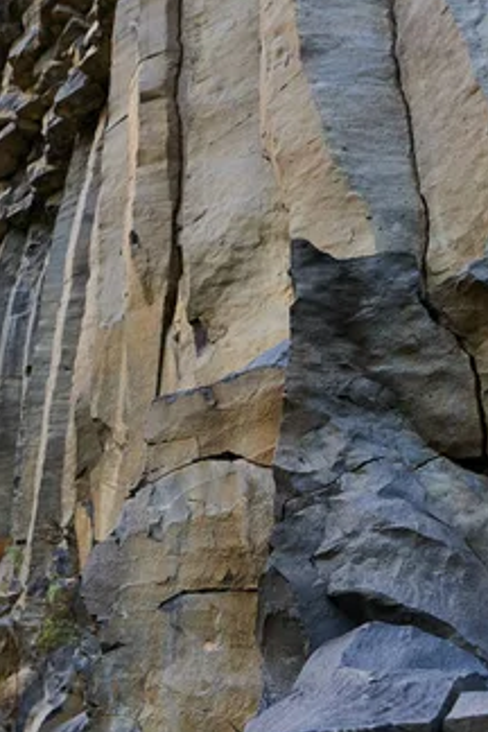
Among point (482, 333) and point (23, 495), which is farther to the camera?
point (23, 495)

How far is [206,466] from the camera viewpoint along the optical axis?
3787mm

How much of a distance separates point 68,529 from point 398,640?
7421mm

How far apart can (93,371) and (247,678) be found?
4.29m

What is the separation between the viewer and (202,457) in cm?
382

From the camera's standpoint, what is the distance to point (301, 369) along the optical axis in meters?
3.34

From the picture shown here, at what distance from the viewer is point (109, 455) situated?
22.6 feet

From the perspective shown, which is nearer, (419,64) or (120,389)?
(419,64)

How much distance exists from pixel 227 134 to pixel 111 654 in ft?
11.1

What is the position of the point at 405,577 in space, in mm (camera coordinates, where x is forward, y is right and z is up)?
(2794, 507, -659)

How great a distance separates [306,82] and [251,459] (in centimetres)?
215

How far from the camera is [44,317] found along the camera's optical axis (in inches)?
475

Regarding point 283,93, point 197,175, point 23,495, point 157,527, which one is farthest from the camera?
point 23,495

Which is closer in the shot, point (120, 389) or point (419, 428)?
point (419, 428)

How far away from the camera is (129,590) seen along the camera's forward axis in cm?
392

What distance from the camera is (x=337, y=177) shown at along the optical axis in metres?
4.14

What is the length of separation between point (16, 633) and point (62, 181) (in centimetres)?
769

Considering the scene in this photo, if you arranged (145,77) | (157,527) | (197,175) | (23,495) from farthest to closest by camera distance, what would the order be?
(23,495), (145,77), (197,175), (157,527)

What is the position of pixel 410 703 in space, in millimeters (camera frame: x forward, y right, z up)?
(1978, 362, -736)

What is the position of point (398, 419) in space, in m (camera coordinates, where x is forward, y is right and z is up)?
(3.35, 0.60, -0.20)

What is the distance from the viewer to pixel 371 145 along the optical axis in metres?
4.27

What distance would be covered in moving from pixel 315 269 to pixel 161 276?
290 cm

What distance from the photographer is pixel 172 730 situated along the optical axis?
3.68 meters
